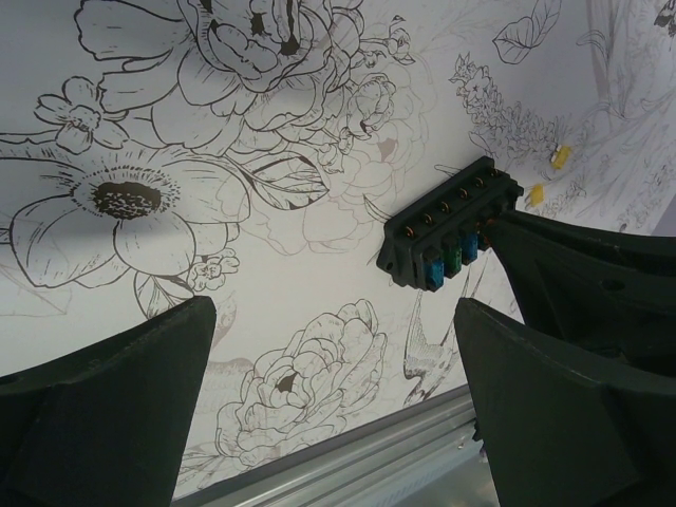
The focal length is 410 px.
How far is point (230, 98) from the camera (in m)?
0.158
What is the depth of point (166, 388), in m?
0.109
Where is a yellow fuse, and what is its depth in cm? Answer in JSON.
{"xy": [562, 153], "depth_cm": 34.3}
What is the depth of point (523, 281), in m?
0.242
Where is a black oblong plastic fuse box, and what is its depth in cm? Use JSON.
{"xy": [433, 237], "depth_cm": 24.1}
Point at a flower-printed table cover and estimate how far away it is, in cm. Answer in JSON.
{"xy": [224, 150], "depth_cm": 16.6}
